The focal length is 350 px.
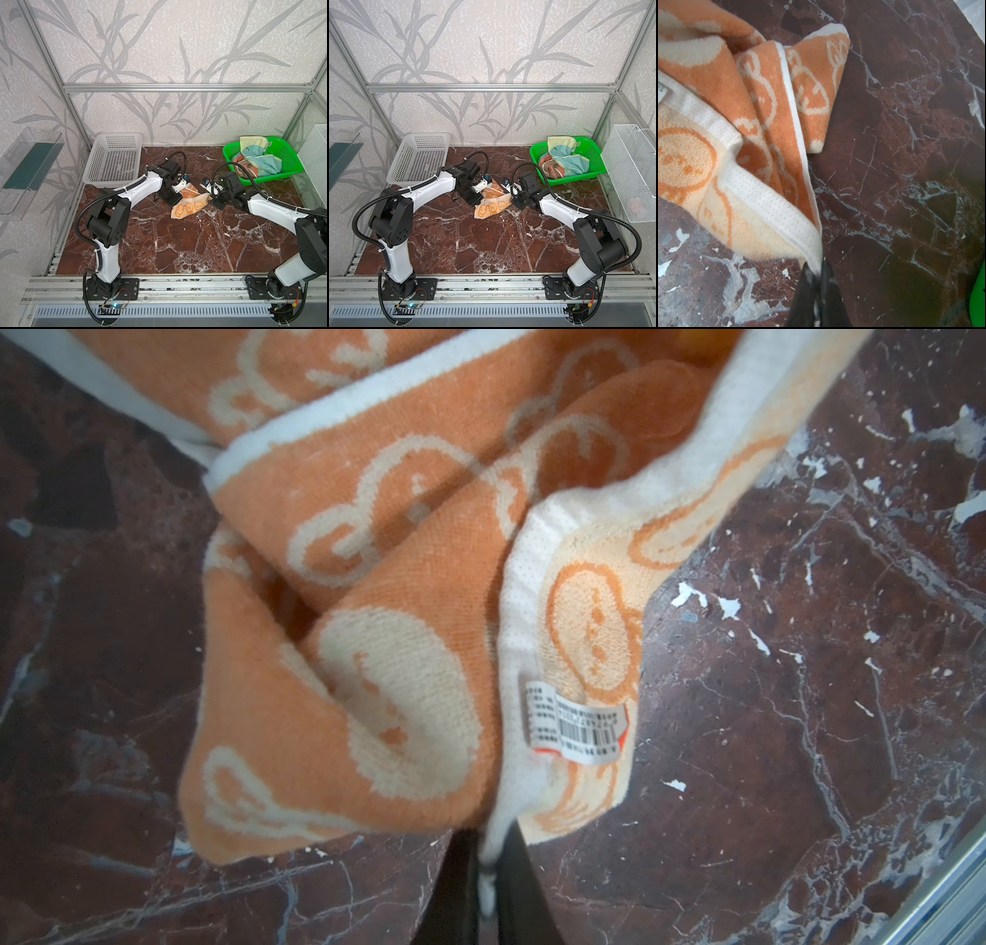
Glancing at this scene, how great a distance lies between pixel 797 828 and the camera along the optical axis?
0.613ft

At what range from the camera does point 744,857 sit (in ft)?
0.607

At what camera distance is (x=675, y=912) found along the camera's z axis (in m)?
0.185

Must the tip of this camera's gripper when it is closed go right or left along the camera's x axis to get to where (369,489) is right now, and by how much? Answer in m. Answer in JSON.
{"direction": "left", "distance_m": 0.032}

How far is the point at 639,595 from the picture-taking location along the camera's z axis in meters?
0.117

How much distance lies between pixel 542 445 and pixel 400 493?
42 millimetres

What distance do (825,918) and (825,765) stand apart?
0.314 ft

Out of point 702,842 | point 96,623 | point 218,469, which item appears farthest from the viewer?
point 702,842

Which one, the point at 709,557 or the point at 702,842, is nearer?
the point at 709,557

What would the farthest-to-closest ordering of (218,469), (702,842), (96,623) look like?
(702,842)
(96,623)
(218,469)

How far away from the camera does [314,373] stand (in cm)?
9.5

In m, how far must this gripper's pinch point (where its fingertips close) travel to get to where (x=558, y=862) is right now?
0.098

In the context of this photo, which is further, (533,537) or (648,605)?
(648,605)

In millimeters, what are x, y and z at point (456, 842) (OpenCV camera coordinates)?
(-8, 45, 81)

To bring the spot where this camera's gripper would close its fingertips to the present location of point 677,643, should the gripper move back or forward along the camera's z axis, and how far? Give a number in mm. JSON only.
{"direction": "forward", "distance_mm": 63}

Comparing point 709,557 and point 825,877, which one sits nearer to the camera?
point 709,557

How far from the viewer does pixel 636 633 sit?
0.391 ft

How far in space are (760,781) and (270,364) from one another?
254mm

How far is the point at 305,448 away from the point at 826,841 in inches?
11.67

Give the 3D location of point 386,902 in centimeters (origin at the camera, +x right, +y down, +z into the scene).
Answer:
(-4.8, 11.5, 15.9)

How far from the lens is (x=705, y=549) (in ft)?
0.492

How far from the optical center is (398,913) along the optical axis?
162 millimetres

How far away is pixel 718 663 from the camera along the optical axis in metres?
0.161

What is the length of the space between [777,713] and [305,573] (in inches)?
8.41

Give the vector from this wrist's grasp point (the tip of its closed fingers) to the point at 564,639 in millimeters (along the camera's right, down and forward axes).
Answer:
(22, -50, 7)

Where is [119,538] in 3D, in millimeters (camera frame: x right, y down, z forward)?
(-128, -31, 119)

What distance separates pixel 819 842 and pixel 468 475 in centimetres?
25.7
